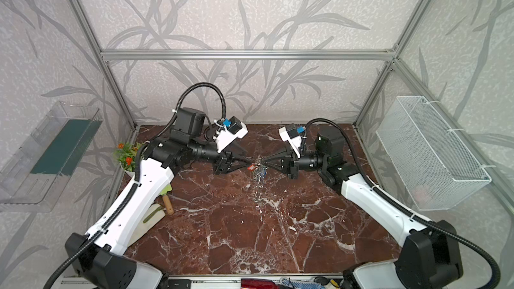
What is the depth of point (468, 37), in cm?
69.8
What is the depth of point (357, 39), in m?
0.949
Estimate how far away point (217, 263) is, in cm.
81.2
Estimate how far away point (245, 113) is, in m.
1.243
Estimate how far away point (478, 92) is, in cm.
67.1
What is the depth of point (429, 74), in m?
0.834
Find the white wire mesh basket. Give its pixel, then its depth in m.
(436, 175), 0.780 m
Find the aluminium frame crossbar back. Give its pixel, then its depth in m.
(367, 55), 0.977 m
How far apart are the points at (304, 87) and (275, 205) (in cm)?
57.0
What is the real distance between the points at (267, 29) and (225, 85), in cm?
31.2
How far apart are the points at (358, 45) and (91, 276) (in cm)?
113.6
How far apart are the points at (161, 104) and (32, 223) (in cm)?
70.5
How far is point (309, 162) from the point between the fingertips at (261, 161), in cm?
13.6
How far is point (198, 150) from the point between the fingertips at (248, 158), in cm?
15.1
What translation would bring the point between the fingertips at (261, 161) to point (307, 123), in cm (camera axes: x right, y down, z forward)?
12.6, -11.1, -3.4
